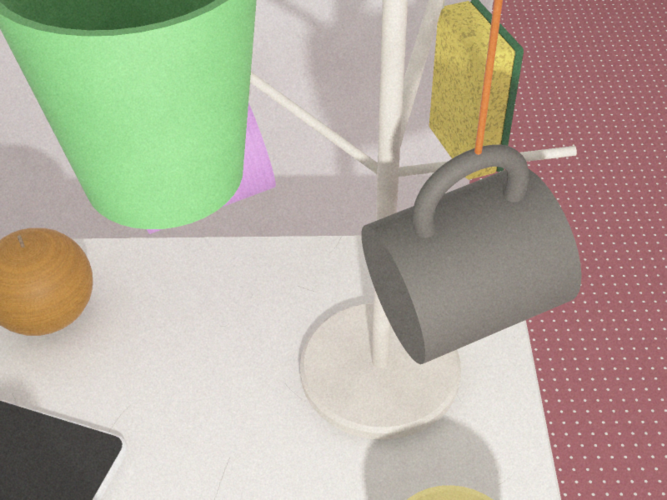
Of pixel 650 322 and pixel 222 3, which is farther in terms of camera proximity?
pixel 650 322

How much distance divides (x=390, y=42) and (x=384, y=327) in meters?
0.225

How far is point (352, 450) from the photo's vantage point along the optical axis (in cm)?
60.3

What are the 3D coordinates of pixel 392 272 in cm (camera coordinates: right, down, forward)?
(2.8, 1.1, 41.5)

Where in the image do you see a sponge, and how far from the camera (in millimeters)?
[467, 81], 615 millimeters

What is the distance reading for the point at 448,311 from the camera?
0.403 meters

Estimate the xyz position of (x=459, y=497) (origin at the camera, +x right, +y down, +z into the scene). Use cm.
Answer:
(7.1, 13.9, 49.5)

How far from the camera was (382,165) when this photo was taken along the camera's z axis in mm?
497

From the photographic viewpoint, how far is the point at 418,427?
603 mm

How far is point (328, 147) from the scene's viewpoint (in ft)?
3.288

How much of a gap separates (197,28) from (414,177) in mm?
796

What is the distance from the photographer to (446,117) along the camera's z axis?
667mm

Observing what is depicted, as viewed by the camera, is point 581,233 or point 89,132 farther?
point 581,233

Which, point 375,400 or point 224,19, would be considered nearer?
point 224,19

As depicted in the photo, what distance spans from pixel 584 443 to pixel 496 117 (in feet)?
2.686

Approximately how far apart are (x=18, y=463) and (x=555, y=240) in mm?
391

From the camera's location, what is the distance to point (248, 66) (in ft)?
0.953

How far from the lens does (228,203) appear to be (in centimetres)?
60.3
